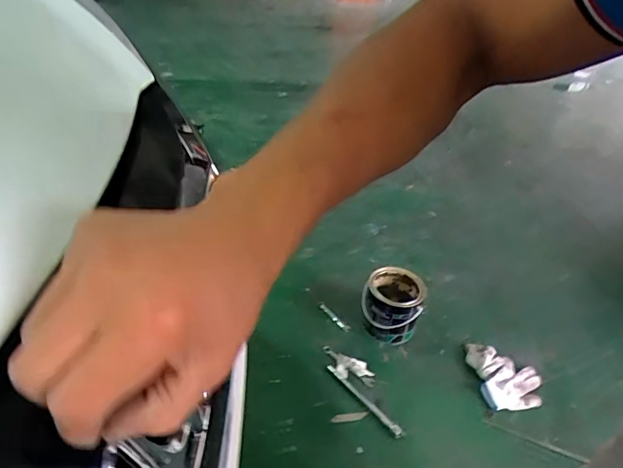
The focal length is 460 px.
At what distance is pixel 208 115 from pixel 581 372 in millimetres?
1930

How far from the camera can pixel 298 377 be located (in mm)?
1207

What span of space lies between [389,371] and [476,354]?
0.258m

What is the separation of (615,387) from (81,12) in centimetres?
151.3

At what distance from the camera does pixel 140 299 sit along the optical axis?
0.587ft

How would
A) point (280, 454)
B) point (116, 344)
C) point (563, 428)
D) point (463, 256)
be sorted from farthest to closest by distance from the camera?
point (463, 256) > point (563, 428) > point (280, 454) > point (116, 344)

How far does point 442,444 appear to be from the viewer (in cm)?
108.9

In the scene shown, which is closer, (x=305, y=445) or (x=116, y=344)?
(x=116, y=344)

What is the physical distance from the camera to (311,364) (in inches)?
49.12

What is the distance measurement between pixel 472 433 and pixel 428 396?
0.136m

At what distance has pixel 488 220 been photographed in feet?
6.784

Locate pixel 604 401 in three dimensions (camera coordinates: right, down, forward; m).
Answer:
(0.795, 0.455, 1.249)

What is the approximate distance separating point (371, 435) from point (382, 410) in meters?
0.075

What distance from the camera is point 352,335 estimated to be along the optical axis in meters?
1.343

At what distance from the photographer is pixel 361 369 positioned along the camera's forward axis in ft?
4.052

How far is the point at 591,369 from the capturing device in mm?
1324

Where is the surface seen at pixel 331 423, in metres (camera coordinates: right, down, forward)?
(0.049, 0.458, 1.113)

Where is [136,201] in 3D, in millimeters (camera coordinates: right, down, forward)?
(-215, -39, 567)

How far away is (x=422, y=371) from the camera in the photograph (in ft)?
4.173

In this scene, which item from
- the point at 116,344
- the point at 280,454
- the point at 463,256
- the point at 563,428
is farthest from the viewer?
the point at 463,256

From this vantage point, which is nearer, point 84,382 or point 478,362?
point 84,382

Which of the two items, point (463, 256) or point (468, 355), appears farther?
point (463, 256)

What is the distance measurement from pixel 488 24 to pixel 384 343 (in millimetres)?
1125
